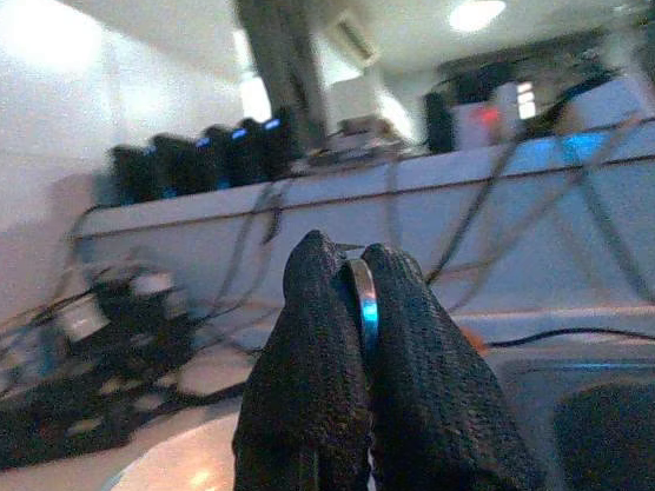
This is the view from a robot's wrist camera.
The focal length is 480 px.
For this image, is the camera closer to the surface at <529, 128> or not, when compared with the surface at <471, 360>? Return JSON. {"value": false}
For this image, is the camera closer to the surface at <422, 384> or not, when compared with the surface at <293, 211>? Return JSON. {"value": true}
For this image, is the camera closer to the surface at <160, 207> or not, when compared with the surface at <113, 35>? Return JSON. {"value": true}
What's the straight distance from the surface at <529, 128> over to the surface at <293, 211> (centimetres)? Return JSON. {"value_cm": 31}
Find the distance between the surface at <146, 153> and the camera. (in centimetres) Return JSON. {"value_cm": 83}
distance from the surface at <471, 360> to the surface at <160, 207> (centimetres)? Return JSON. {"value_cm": 72}
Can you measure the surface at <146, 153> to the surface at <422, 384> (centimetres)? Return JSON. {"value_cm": 86}
